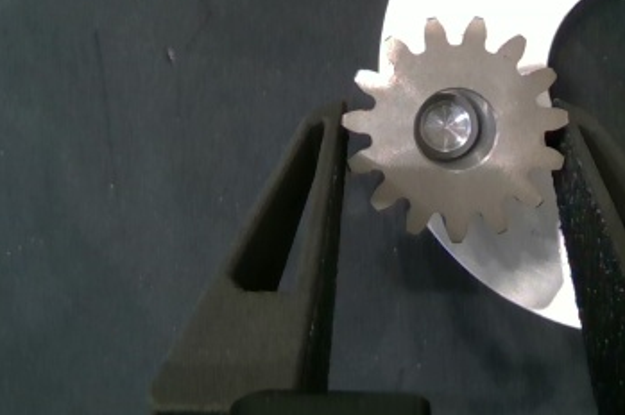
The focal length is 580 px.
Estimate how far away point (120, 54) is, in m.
0.16
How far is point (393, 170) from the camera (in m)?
0.11
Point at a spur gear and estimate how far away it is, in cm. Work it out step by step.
Location: (455, 126)
Endpoints: (433, 19), (474, 216)
Apparent size = √((474 - 433)² + (216 - 19)²) = 201 px
Physical size ≈ 3.9 cm
Distance = focal length × physical size / apparent size = 580 × 3.9 / 201 = 11.3 cm
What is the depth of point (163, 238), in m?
0.17
